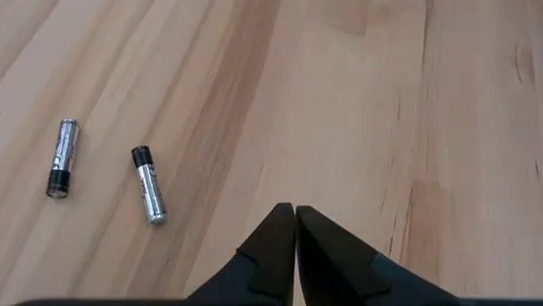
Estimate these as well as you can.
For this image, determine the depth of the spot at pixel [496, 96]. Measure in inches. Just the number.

11.1

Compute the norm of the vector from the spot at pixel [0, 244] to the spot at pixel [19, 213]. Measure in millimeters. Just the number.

17

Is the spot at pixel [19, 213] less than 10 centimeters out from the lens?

No

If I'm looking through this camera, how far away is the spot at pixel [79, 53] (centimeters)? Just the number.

23.1

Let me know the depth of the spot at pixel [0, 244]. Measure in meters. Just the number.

0.176

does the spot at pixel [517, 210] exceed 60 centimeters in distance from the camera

No

